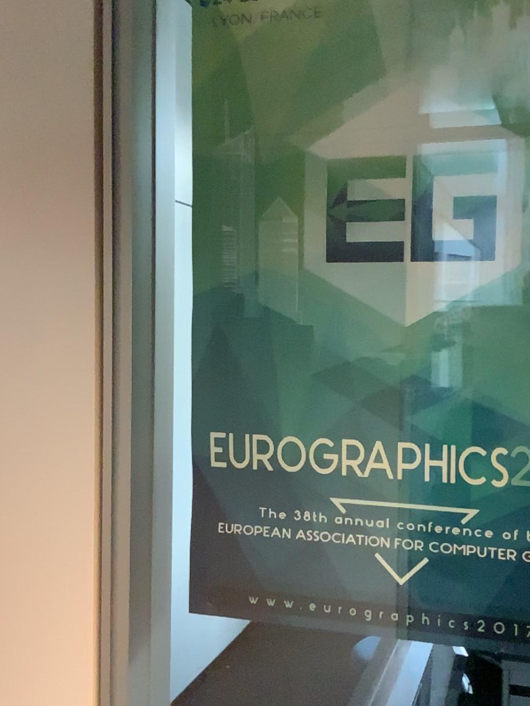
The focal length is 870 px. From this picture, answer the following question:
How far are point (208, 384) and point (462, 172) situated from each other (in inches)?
12.0

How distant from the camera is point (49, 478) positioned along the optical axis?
765 millimetres

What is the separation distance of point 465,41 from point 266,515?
46cm

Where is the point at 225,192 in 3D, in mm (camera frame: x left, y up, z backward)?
(37, 150, -813)

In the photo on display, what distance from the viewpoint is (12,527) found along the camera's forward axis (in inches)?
30.5

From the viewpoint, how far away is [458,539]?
0.75m

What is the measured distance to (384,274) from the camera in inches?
30.3

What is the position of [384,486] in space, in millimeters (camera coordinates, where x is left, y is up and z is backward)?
(-107, -119, -773)

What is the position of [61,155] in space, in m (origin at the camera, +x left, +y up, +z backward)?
(0.17, 0.17, -0.75)

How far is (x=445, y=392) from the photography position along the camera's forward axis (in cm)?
75

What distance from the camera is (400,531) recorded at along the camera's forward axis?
77 centimetres

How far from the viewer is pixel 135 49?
72cm

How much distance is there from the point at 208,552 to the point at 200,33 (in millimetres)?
491

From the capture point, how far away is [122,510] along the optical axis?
29.3 inches

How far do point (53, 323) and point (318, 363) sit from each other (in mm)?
237

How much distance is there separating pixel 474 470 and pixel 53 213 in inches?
16.7

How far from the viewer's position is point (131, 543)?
752 mm
